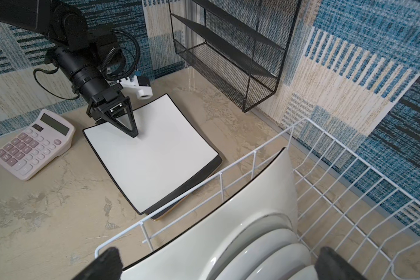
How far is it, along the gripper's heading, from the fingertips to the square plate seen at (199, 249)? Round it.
around 6 centimeters
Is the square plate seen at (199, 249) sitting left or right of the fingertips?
left
